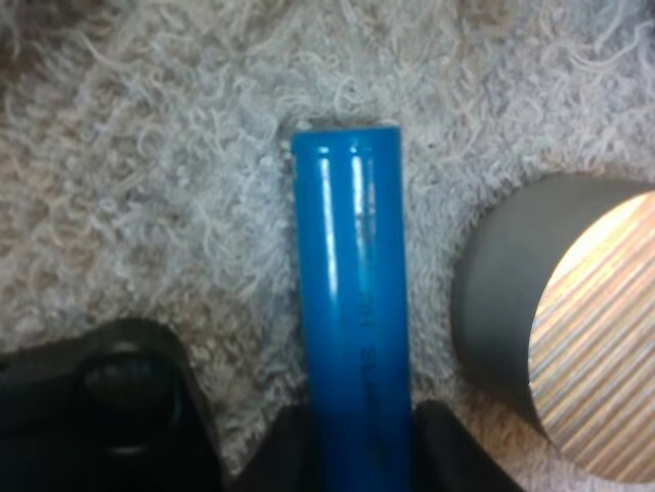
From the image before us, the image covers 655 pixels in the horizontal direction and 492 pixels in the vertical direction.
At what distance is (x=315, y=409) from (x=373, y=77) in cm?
5.2

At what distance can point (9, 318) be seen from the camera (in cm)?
9.4

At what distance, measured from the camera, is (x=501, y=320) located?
0.316ft

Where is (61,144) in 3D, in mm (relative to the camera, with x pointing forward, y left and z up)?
(91, 40, 16)

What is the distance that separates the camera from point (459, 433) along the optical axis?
0.255 ft

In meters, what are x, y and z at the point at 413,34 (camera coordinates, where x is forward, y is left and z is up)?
(0.100, -0.012, 0.035)

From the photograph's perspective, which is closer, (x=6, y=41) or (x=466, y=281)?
(x=6, y=41)

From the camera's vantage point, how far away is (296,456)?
74 millimetres

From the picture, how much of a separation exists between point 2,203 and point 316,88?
4.9 centimetres

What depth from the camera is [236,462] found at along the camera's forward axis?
0.349ft

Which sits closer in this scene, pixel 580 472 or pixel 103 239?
pixel 103 239

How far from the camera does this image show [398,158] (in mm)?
83

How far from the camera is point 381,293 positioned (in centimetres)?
8.2

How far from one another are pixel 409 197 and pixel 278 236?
0.023m

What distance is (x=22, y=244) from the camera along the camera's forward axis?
0.302 feet

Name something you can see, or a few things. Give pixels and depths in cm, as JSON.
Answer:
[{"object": "round ribbed metal disc", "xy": [573, 359], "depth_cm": 9.2}, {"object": "blue cylinder", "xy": [353, 309], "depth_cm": 8.1}, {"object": "black bracket", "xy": [103, 411], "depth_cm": 7.2}]

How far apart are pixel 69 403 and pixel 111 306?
0.028 meters

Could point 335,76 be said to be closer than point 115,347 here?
No
